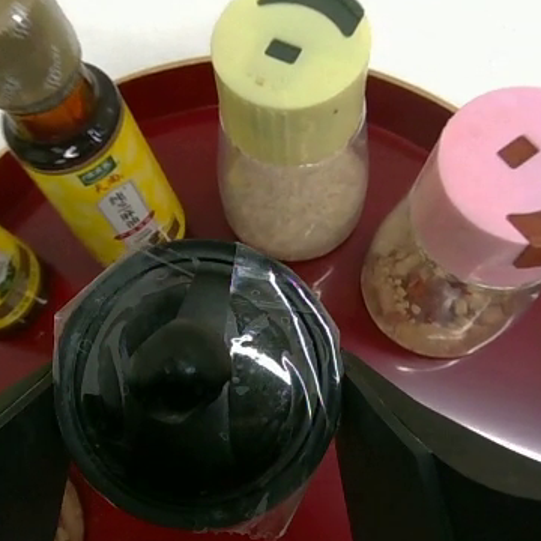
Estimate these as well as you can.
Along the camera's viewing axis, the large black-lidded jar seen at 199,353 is 0.095 m out.
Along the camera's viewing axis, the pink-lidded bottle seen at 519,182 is 0.149 m out.
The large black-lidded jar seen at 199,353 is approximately 0.059 m in width.
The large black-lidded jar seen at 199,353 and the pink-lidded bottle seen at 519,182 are 0.102 m apart.
